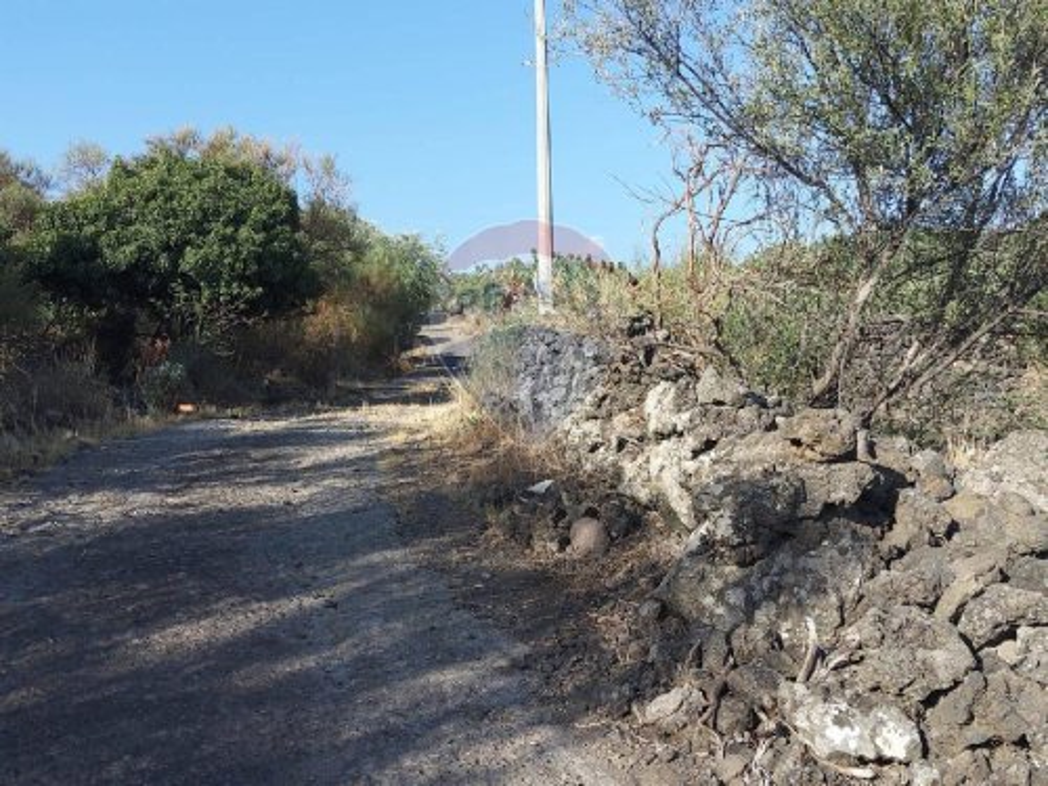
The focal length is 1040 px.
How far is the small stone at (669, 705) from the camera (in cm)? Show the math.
Opposite edges: (638, 717), (693, 701)
True span ≈ 24.4 cm
Apparent span = √((693 - 638)² + (717 - 701)²) = 57 px
Depth = focal length × true span / apparent span = 1040 × 24.4 / 57 = 445.2 cm
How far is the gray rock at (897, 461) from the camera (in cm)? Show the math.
Opposite edges: (905, 438), (905, 480)
True span ≈ 23.0 cm
Apparent span = 480 - 438 = 42 px
Depth = focal length × true span / apparent span = 1040 × 23.0 / 42 = 569.5 cm
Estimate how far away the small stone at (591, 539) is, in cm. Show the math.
Opposite edges: (569, 538), (610, 538)
True span ≈ 26.0 cm
Apparent span = 610 - 569 = 41 px
Depth = focal length × true span / apparent span = 1040 × 26.0 / 41 = 659.5 cm
